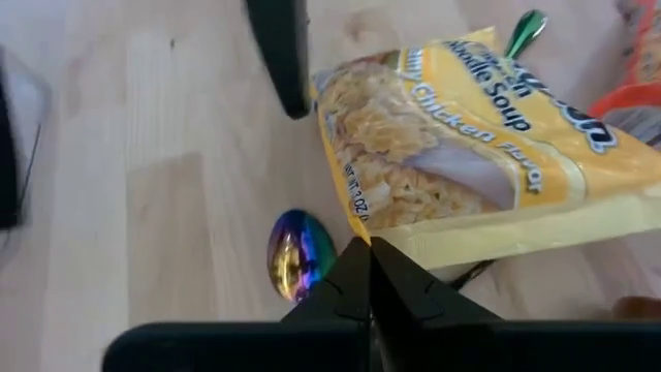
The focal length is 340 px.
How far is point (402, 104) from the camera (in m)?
0.14
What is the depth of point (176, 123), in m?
0.21
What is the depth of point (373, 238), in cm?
10.4
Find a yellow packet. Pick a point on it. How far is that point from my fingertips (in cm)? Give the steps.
Where the fingertips would meet: pixel (364, 248), depth ≈ 11.0 cm
Yellow packet: pixel (455, 143), depth ≈ 12.0 cm
Forward = object depth - fingertip depth = 12.0 - 11.0 = 1.0 cm
Right of the fingertips ≈ 3.4 cm
Down from the fingertips ≈ -3.6 cm
Distance = √(forward² + right² + down²) = √(1.0² + 3.4² + (-3.6)²) = 5.1 cm
